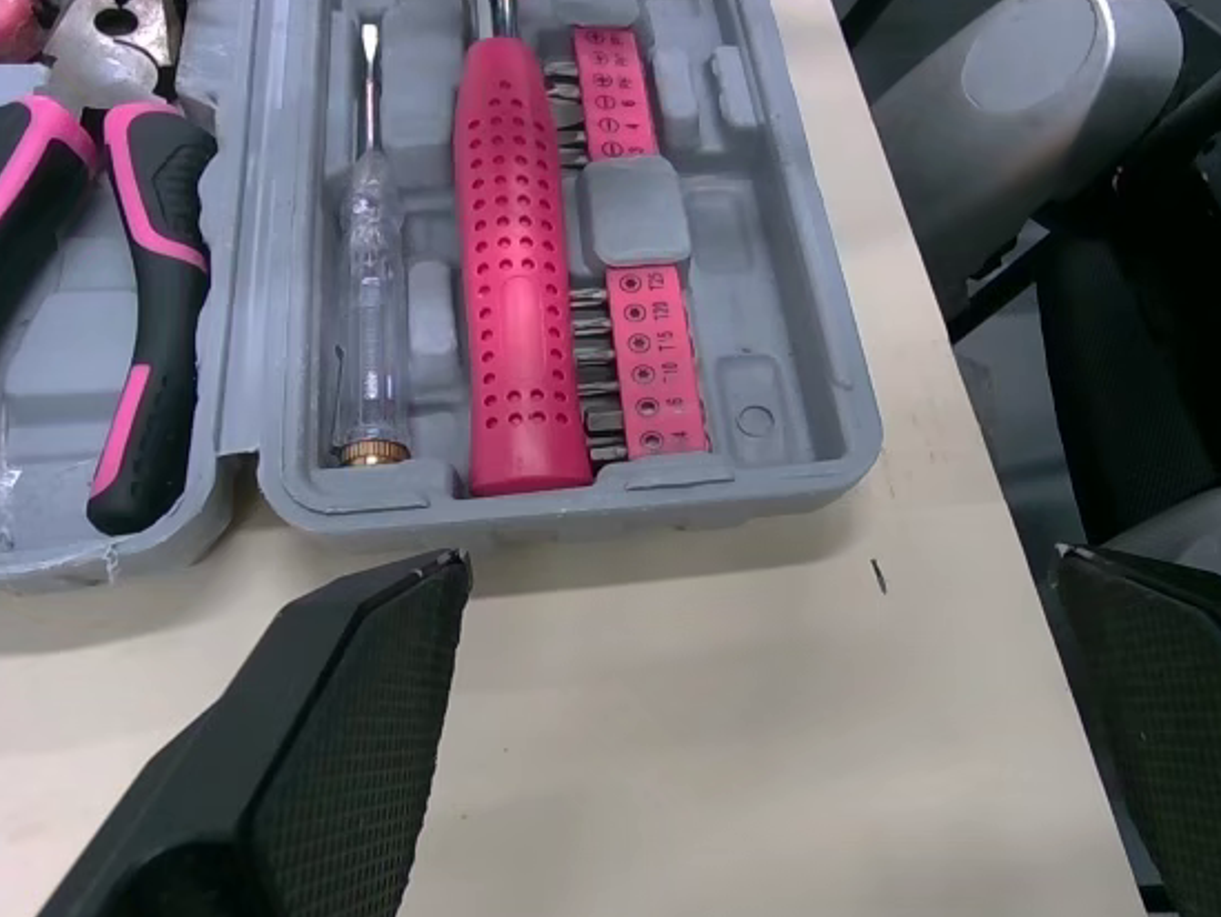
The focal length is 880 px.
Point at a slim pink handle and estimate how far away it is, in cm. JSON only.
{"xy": [529, 434], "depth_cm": 16.3}
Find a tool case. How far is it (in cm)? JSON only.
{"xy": [727, 205], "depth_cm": 20.7}
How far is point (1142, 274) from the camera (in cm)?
34.4
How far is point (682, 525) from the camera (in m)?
0.167
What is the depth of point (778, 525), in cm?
17.5
